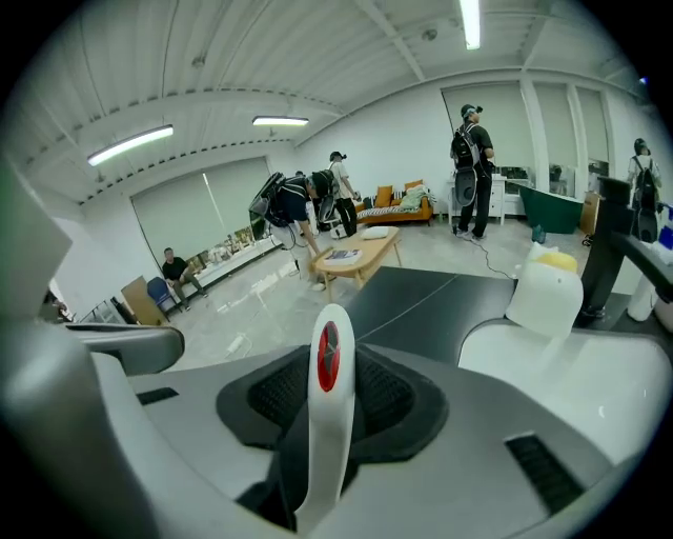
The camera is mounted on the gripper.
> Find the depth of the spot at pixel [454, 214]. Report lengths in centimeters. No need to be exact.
246 cm
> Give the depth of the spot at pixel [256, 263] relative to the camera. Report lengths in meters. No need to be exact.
3.53 m
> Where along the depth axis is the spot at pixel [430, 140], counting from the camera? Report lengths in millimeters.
2306 mm
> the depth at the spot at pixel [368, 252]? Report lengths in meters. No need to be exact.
1.24 m
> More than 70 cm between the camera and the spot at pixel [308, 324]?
yes
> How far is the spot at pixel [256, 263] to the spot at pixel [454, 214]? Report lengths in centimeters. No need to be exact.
433 cm
